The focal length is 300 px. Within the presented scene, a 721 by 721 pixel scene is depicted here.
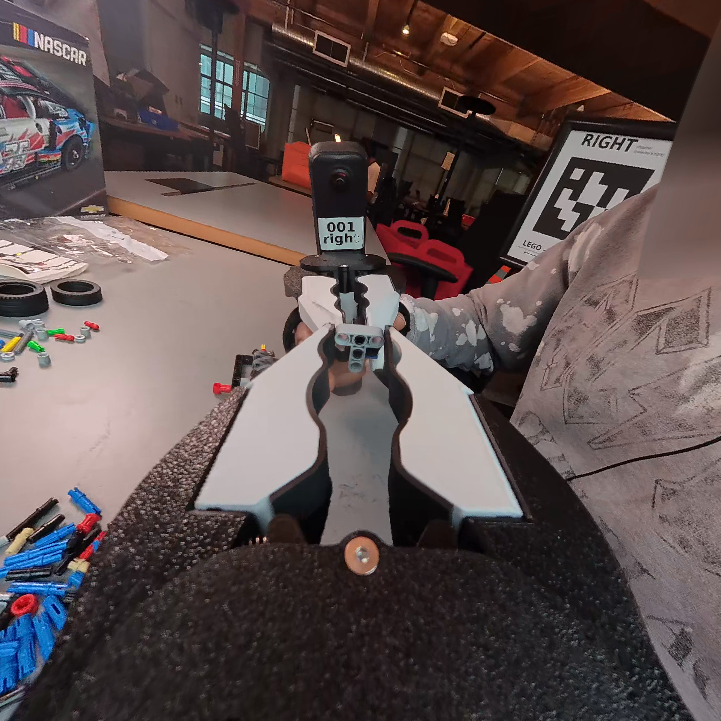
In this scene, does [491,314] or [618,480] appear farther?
[491,314]

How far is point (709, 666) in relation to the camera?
0.486ft

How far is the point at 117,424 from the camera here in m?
0.237

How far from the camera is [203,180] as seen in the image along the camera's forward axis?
1102mm

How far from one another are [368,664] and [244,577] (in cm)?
2.2

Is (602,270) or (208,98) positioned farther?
(208,98)

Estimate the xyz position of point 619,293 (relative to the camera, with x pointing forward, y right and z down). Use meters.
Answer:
(0.255, 0.218, -0.057)

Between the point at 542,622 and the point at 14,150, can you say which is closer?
the point at 542,622

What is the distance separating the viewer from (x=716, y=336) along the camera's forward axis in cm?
18.2

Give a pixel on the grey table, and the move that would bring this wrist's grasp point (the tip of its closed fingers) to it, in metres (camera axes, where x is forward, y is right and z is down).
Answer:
(156, 390), offset (0.123, -0.186, 0.042)

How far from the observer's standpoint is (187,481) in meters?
0.068

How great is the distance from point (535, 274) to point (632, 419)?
0.750 feet

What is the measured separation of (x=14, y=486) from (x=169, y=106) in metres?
5.079

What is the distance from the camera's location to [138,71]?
245.6 cm

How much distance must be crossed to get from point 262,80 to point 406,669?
677.8 cm

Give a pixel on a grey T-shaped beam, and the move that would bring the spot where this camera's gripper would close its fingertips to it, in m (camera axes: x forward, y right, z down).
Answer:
(358, 343), offset (-0.009, -0.001, 0.006)

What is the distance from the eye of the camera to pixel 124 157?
2633 mm

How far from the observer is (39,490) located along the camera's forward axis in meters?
0.185

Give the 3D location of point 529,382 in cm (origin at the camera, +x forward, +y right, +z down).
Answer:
(31.0, 17.3, 2.2)
